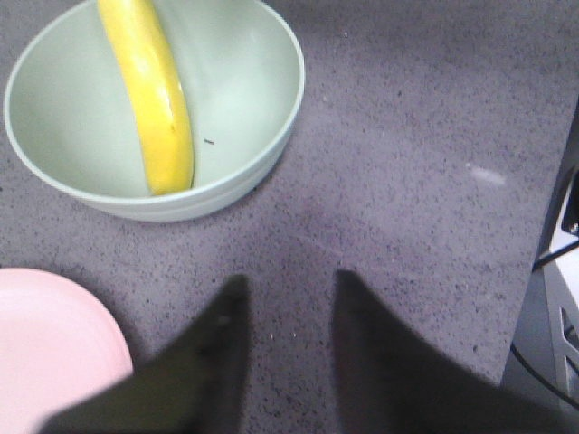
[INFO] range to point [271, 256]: 0.33 metres
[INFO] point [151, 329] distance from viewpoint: 0.31 metres
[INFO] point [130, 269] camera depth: 0.33 metres
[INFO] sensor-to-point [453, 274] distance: 0.33 metres
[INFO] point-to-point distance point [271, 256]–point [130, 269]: 0.10 metres
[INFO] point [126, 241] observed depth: 0.34 metres
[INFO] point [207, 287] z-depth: 0.32 metres
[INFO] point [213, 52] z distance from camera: 0.37 metres
